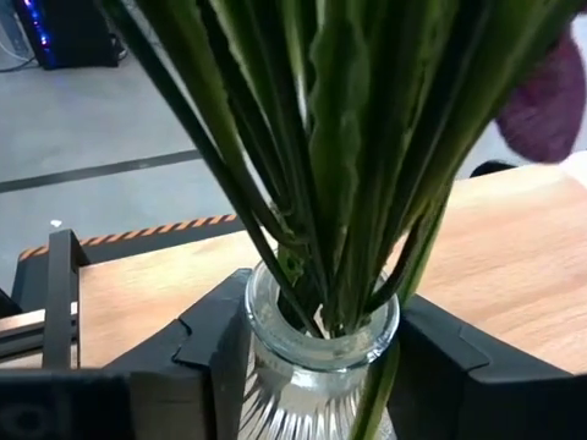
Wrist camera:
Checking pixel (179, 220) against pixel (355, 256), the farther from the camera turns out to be pixel (179, 220).
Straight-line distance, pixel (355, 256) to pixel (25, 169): 2.127 m.
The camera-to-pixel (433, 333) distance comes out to 0.072 m.
